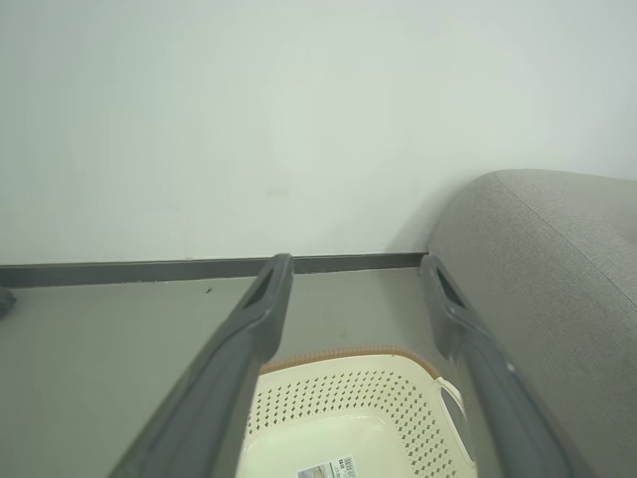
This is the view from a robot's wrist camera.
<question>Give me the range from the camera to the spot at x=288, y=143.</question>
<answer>Roughly 20.3 inches.</answer>
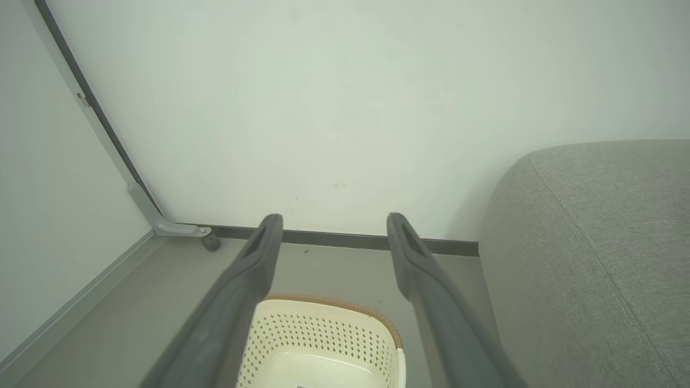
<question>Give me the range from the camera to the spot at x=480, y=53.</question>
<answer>Roughly 16.5 inches.</answer>
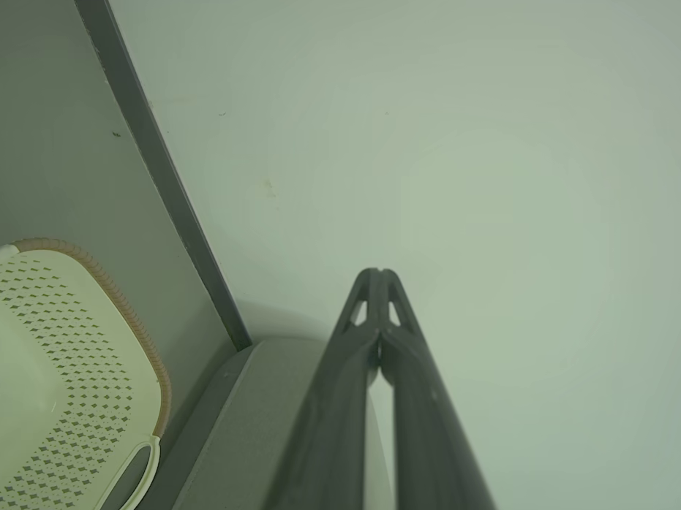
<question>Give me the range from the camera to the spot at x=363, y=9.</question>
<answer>Roughly 17.8 inches.</answer>
